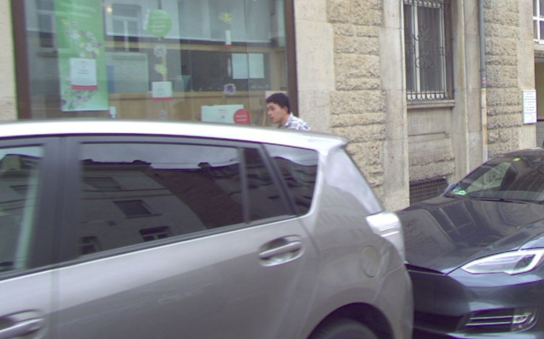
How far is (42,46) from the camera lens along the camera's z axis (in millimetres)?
5294

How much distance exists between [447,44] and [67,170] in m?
7.75

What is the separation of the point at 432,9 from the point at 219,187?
599 centimetres

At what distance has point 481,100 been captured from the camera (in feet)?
28.5

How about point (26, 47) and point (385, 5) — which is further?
point (385, 5)

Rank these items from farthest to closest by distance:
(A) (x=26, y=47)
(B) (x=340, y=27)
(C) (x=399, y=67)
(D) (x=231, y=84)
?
(C) (x=399, y=67)
(B) (x=340, y=27)
(D) (x=231, y=84)
(A) (x=26, y=47)

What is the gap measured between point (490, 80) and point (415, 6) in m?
1.83

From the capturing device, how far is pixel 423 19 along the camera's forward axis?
8327mm

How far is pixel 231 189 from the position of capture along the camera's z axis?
3.93 meters

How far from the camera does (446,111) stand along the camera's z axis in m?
8.62

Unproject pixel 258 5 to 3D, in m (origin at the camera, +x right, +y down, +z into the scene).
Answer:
(-0.16, -1.99, 6.80)

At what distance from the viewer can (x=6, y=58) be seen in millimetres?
4988

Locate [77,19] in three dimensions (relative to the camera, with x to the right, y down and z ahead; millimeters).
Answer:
(-1850, -1407, 5476)

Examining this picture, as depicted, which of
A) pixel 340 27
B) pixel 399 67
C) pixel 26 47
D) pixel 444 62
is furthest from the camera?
pixel 444 62

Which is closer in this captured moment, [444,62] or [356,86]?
[356,86]

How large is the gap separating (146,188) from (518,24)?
8.22 m

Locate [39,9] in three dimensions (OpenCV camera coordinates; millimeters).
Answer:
(-2158, -1462, 5373)

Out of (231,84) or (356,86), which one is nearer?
(231,84)

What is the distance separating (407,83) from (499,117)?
6.81 ft

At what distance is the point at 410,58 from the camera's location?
26.5ft

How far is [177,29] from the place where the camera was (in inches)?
246

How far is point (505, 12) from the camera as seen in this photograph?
8.92 metres

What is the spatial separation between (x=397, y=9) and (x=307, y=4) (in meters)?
1.58
